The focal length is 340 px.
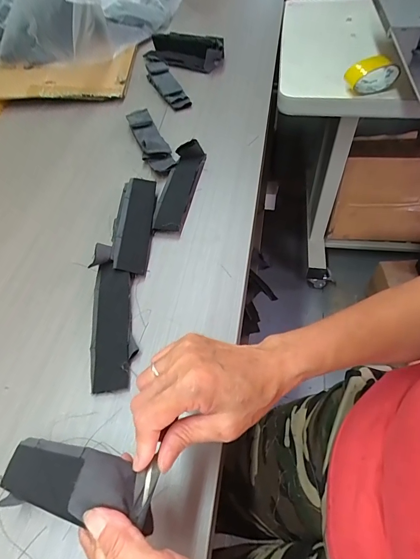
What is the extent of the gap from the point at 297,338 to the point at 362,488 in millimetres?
141

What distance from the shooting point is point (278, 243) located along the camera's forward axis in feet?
4.734

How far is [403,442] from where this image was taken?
0.280 metres

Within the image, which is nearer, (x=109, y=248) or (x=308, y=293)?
(x=109, y=248)

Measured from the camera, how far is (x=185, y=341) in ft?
0.886

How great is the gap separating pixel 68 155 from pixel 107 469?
0.588 m

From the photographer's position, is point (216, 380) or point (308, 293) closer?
point (216, 380)

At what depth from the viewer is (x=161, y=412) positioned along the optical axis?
22.1cm

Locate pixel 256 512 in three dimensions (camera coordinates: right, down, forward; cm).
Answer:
(6.1, 30.2, 43.9)

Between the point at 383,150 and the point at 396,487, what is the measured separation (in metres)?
1.169

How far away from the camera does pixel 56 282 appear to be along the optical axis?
1.553 feet

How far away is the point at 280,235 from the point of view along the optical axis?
4.648 feet

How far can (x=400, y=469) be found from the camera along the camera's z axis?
0.885 feet

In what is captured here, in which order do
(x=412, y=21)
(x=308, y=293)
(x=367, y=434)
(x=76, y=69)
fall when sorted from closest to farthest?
(x=367, y=434), (x=412, y=21), (x=76, y=69), (x=308, y=293)

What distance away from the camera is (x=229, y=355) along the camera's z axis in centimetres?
26.2

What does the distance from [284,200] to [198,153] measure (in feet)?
2.690

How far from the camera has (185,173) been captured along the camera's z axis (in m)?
0.572

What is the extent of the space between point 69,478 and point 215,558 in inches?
11.09

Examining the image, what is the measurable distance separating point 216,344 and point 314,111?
0.643 metres

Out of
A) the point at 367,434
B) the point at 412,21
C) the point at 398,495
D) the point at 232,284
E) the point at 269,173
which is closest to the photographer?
the point at 398,495

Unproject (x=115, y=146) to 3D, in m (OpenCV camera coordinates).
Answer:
(-0.181, -0.256, 0.651)

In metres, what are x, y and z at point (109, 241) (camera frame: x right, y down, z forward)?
(-0.142, -0.053, 0.476)

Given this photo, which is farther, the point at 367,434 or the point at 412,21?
the point at 412,21
